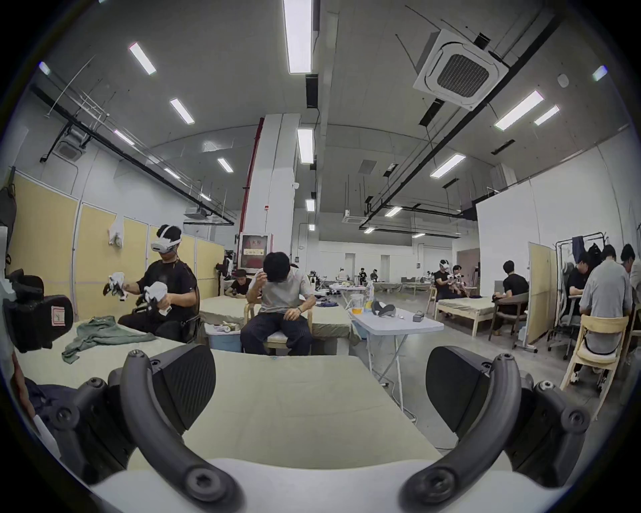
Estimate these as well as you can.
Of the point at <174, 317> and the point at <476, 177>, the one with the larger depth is the point at <476, 177>.
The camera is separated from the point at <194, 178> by 7.5 m.
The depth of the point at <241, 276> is 3.1 m.
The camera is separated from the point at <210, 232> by 9.5 m.
